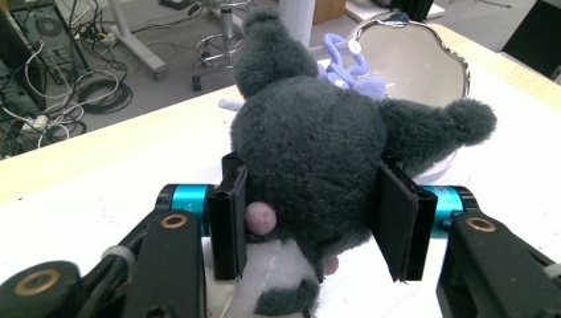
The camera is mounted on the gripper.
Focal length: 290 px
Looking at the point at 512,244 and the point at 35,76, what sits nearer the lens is the point at 512,244.
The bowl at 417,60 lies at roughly thirty-one centimetres from the camera.
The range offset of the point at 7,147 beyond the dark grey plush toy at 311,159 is one hundred one centimetres.
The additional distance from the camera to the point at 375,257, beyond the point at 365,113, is fifteen centimetres.
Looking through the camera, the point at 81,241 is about twenty-three centimetres away.
